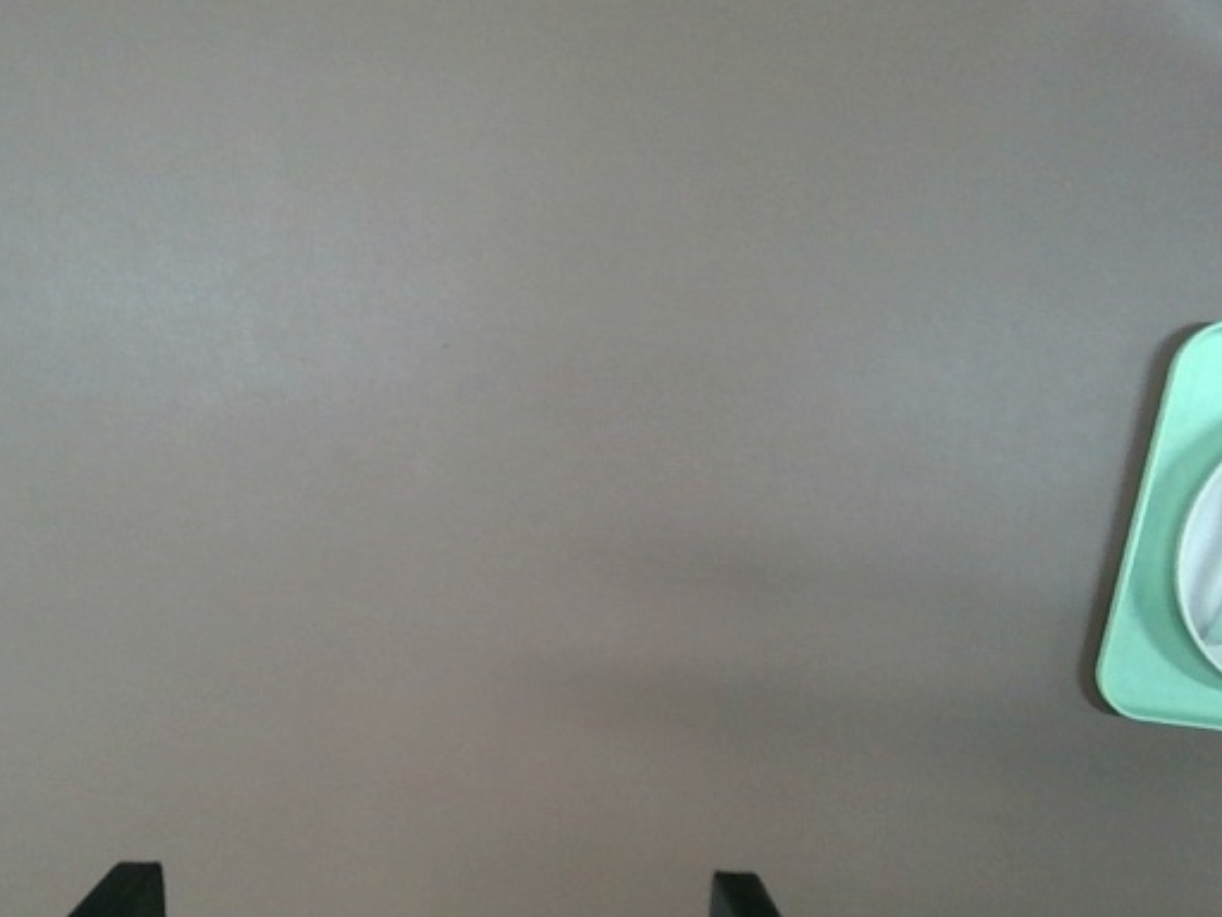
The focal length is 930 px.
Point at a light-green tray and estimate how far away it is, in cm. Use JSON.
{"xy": [1153, 672], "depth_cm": 62.4}
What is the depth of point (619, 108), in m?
0.57
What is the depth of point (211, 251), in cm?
58.5
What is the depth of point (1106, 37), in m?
0.56
